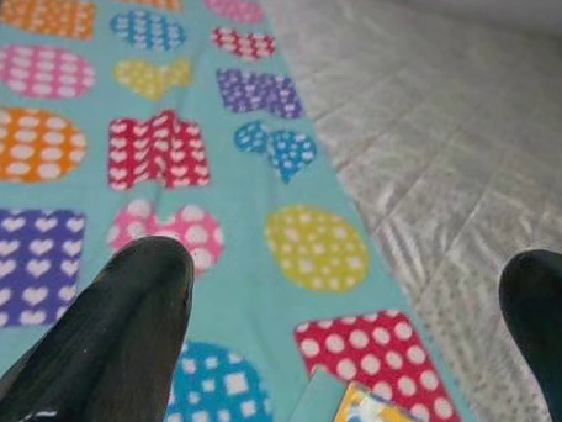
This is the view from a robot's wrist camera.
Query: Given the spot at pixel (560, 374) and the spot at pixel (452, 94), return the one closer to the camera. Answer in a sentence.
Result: The spot at pixel (560, 374) is nearer the lens.
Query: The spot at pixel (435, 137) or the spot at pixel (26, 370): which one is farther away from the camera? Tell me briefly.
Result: Probably the spot at pixel (435, 137).
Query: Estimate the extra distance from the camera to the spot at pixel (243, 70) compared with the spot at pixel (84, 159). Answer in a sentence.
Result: The gap is 0.264 m.
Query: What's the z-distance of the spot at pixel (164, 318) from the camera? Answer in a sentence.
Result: It's 0.086 m away.
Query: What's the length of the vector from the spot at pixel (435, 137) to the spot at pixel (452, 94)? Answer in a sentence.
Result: My estimate is 0.223 m.
